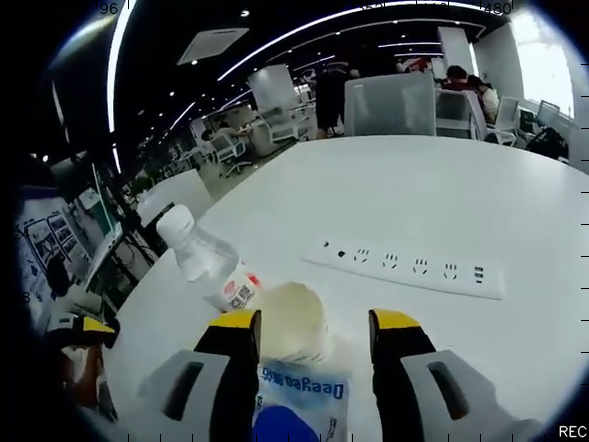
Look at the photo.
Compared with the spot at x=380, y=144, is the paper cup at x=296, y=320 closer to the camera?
Yes
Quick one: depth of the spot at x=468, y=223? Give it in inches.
~9.6 inches
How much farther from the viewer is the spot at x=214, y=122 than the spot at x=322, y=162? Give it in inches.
~152.7 inches
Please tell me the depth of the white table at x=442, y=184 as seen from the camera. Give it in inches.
~13.5 inches
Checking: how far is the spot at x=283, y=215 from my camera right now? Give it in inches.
~16.5 inches
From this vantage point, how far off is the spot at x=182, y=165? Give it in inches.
~177.3 inches
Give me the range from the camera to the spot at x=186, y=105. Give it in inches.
~152.7 inches
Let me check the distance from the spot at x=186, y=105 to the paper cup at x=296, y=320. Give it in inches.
~244.7 inches
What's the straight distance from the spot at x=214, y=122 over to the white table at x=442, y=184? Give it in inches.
~231.3 inches
